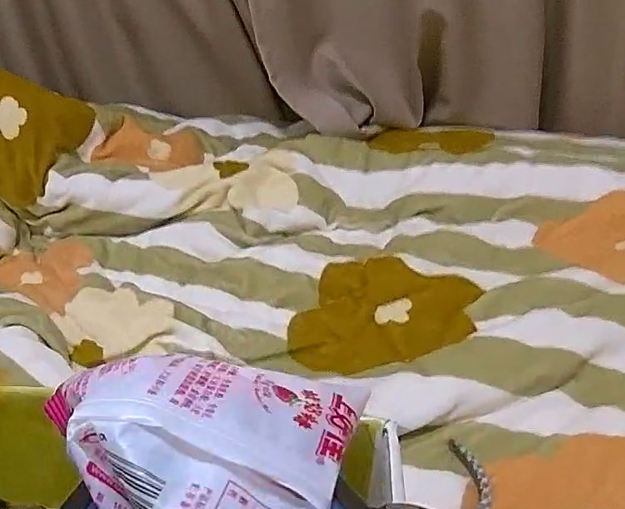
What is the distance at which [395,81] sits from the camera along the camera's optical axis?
122.8 centimetres

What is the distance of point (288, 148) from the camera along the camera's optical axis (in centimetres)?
112.1

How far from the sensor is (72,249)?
0.972 metres

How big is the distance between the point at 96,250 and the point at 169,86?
0.582m

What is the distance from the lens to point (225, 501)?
0.106 meters

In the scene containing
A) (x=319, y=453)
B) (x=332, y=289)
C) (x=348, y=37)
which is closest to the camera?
(x=319, y=453)

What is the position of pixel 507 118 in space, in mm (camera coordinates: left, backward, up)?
(-424, -1279, 299)

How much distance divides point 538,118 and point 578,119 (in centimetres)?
9.5

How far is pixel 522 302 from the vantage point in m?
0.772

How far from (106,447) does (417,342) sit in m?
0.655

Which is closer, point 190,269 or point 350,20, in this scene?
point 190,269

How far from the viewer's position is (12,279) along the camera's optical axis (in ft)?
3.000

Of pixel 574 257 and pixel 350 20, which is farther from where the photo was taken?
pixel 350 20

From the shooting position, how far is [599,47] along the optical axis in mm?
1168

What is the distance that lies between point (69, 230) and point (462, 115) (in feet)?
2.674

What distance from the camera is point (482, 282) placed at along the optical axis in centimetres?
82.5

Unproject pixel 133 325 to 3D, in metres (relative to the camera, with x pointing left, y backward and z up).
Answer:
(0.232, -0.782, -0.090)

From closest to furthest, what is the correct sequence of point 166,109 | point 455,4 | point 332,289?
point 332,289
point 455,4
point 166,109

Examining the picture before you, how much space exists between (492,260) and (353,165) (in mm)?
325

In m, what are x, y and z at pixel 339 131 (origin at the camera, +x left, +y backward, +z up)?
(-0.056, -1.182, 0.236)

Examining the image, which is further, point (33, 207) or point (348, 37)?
point (348, 37)

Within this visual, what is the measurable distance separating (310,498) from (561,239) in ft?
2.873

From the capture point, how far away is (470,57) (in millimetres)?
1185
